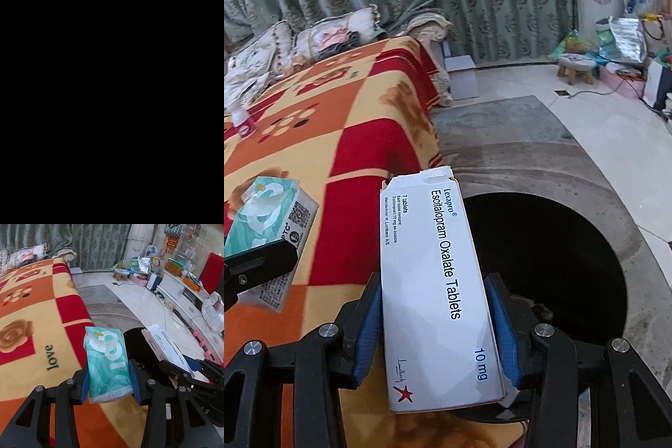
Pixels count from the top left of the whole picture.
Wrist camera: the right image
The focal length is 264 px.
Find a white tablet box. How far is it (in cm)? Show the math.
Pixel: (439, 291)
Endpoints: (382, 294), (483, 284)
Size in the image = √((483 − 382)² + (294 − 284)²) = 101 px
Real size ≈ 4.0 cm
Depth = focal length × real size / size in the image = 264 × 4.0 / 101 = 10.5 cm
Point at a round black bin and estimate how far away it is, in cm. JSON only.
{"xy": [548, 252], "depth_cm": 24.8}
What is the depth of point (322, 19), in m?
1.37
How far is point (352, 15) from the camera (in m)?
1.26
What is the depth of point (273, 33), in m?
1.36
